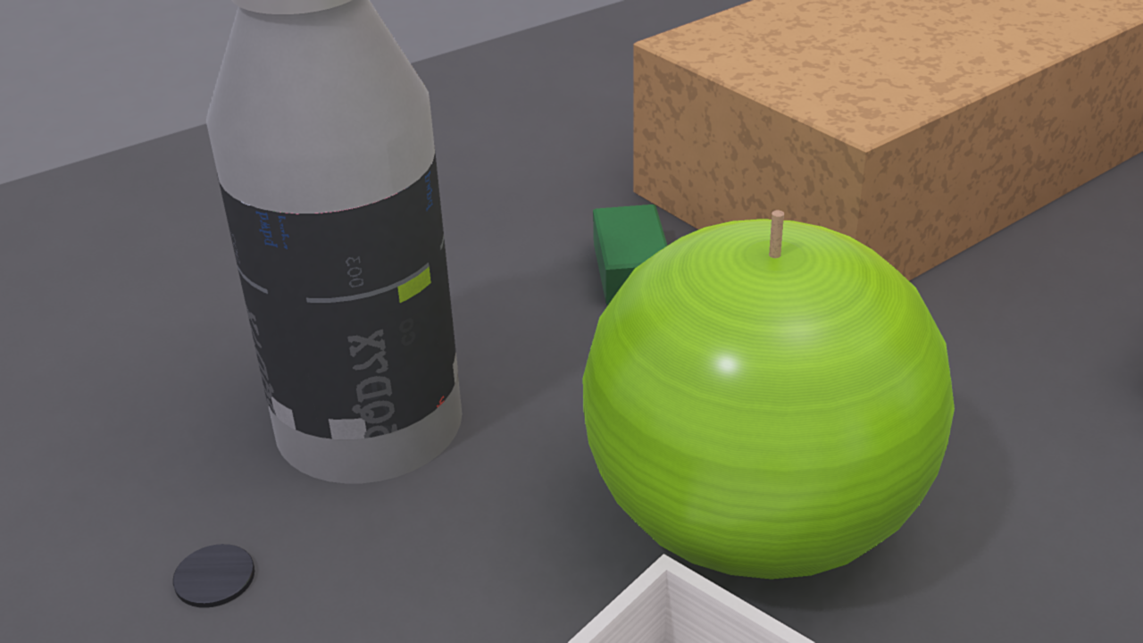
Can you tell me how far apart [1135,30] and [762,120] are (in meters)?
0.136

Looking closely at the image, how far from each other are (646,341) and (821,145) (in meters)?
0.123

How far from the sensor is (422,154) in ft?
0.952

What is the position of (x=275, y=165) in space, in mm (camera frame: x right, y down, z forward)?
(-64, -34, 273)

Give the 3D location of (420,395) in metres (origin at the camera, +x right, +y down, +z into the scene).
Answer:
(-0.038, 0.019, 0.319)

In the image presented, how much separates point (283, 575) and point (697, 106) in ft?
0.630

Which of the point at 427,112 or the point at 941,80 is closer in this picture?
the point at 427,112

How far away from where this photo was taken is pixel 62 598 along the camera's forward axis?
29.8 cm

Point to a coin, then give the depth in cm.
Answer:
(213, 575), 29.9 cm

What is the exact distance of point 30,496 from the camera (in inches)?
12.84

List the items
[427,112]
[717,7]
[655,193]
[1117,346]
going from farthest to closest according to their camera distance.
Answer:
[717,7], [655,193], [1117,346], [427,112]

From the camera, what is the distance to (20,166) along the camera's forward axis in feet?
7.297

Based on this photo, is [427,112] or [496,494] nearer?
[427,112]

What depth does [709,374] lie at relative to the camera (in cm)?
25.4

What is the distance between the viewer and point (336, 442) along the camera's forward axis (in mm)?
319

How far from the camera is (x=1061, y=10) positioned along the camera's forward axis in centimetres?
42.1

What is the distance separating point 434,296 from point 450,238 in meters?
0.114

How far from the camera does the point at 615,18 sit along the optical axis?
1.872ft
